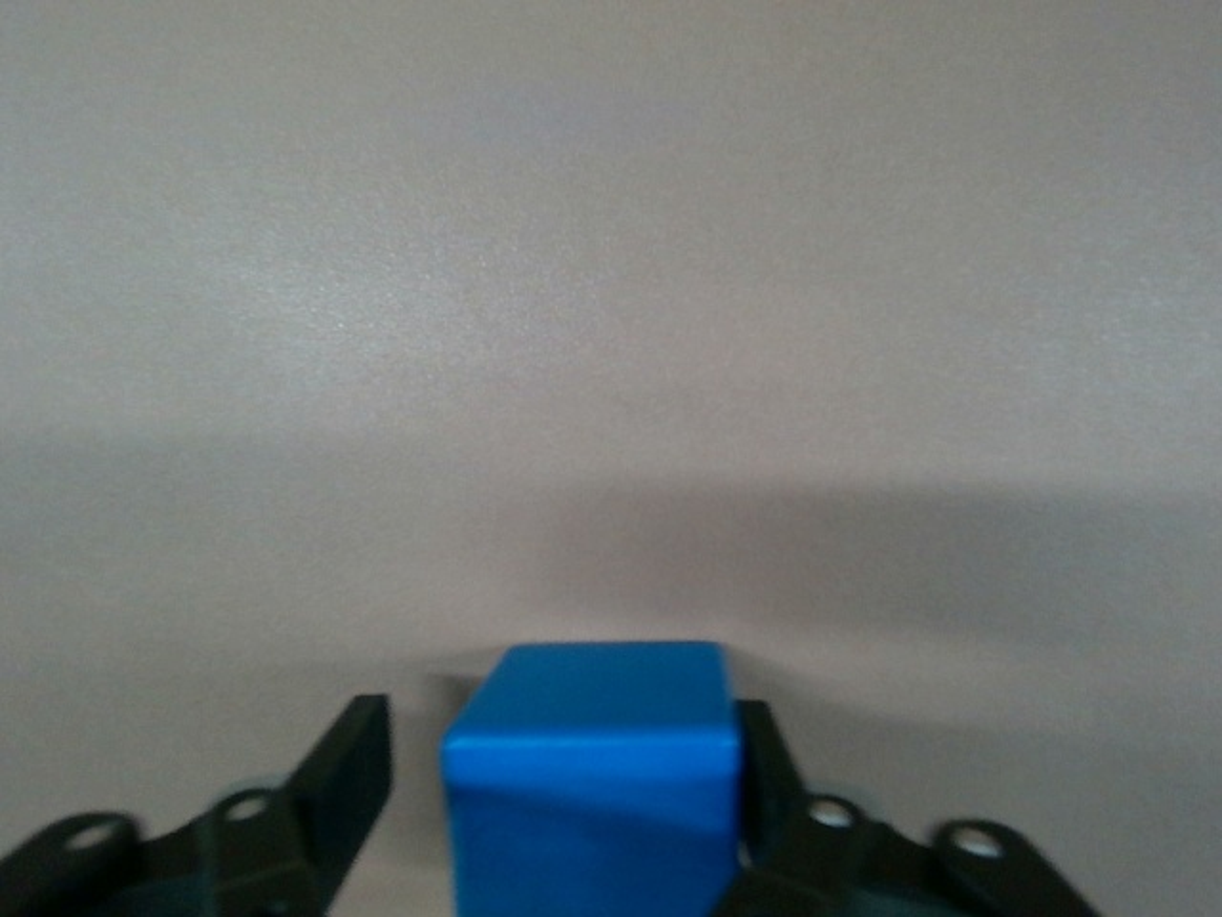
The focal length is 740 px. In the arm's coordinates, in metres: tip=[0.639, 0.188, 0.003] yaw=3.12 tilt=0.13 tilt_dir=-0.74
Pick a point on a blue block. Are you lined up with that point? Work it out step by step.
Blue block: pixel (594, 776)
Where the gripper would land: (567, 730)
Offset right in the image ≈ 0.012 m
Offset up in the image ≈ 0.008 m (as if seen from straight overhead; perspective puts the point's pixel below the landing spot)
Image right, in the arm's axes = (cos(yaw), sin(yaw)) = (cos(3.12), sin(3.12)) = (-1.000, 0.022)
Image up, in the arm's axes = (-sin(yaw), cos(yaw)) = (-0.022, -1.000)
Move = offset right × image right + offset up × image up = 0.012 × (-1.000, 0.022) + 0.008 × (-0.022, -1.000) = (-0.012, -0.008) m
Goal = tip + move = (0.639, 0.188) + (-0.012, -0.008) = (0.627, 0.180) m
Distance to move = √((-0.012)² + (-0.008)²) = 0.014 m
Lined up (within 0.02 m)? 0.014 < 0.02, so yes
